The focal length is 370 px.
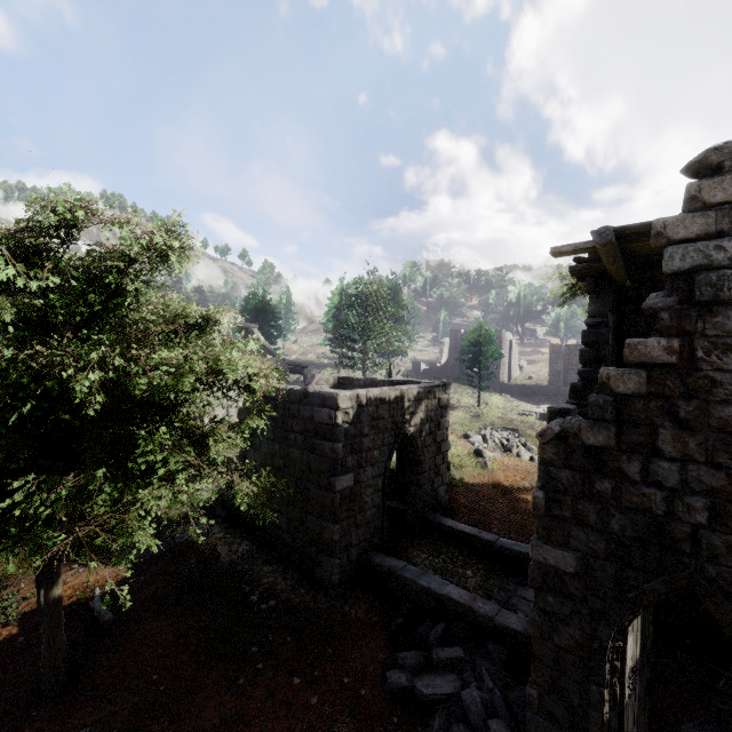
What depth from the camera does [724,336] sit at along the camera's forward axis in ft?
15.2

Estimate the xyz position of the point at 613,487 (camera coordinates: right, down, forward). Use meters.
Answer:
(3.67, 1.80, 5.42)

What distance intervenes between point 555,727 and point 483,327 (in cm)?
2720

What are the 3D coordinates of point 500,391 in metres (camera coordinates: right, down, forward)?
(14.79, 2.83, 40.28)

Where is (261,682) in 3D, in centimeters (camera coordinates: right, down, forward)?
(-196, 592, 686)

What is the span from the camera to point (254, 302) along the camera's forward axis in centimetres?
3822

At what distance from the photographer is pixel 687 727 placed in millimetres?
6992

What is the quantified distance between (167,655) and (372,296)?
23.4 m

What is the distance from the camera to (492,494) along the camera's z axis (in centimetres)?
1563

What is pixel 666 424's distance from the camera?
5023mm

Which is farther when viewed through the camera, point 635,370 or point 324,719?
point 324,719

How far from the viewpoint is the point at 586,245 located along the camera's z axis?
6.45m

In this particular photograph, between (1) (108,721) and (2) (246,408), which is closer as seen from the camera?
(1) (108,721)

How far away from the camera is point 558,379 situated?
123ft

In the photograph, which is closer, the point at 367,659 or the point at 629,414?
the point at 629,414

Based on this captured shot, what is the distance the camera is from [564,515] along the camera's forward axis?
585 cm

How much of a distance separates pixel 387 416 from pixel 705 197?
26.4 ft

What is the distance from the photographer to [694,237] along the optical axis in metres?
4.79

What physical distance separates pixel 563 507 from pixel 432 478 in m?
7.34

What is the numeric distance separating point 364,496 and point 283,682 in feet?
14.0

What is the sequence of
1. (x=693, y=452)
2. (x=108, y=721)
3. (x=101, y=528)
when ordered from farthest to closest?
(x=108, y=721) > (x=693, y=452) > (x=101, y=528)

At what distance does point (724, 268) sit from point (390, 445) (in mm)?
8238

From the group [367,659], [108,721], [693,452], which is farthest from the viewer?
[367,659]
